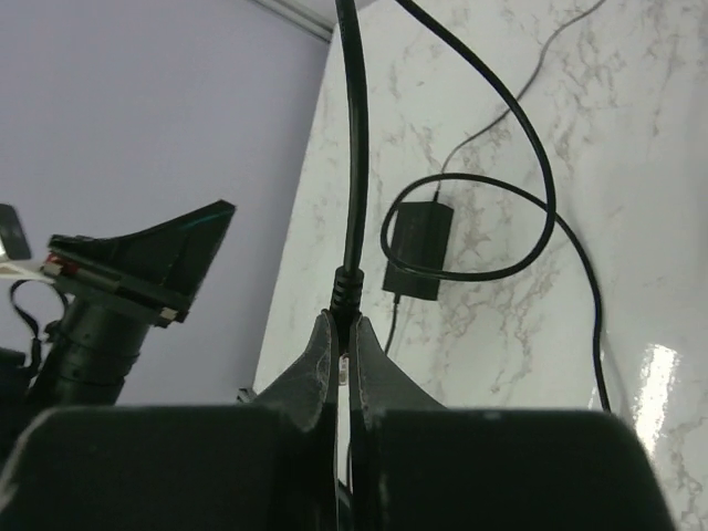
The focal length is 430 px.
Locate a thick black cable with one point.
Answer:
(354, 144)

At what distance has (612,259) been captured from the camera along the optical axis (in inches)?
13.23

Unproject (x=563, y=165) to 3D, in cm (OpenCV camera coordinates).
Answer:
(18.9, -9.0, 38.4)

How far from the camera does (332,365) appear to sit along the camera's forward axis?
0.329 ft

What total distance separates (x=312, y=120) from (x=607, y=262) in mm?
660

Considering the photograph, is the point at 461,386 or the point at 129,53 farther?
the point at 129,53

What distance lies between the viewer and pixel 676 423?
286mm

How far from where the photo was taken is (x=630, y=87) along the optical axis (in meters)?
0.35

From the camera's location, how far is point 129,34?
0.66 metres

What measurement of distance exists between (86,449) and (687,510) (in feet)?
1.20

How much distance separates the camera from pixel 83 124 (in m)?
0.65

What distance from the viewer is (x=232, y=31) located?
0.75 meters

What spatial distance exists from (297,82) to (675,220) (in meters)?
0.70

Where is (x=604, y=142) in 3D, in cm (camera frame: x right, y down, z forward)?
(21.0, -10.4, 35.7)

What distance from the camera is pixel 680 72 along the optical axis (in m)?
0.32

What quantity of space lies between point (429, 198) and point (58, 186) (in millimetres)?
550

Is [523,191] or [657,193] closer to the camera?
[657,193]

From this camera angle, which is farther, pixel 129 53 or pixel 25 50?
pixel 129 53
